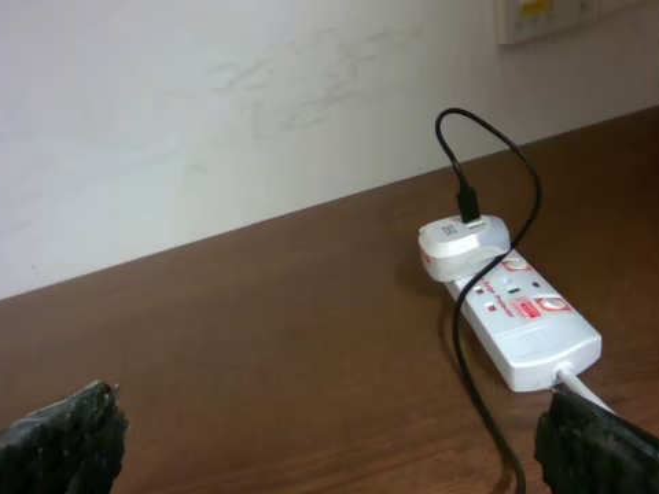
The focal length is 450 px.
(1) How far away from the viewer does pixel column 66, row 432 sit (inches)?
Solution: 3.0 inches.
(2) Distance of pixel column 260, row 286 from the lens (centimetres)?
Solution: 48.3 centimetres.
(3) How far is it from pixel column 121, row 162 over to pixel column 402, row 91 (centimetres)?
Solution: 37.3 centimetres.
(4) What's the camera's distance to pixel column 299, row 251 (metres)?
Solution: 0.528 metres.
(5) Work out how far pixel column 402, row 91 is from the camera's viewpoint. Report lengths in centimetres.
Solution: 57.6 centimetres.
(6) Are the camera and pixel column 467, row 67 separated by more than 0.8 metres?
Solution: No.
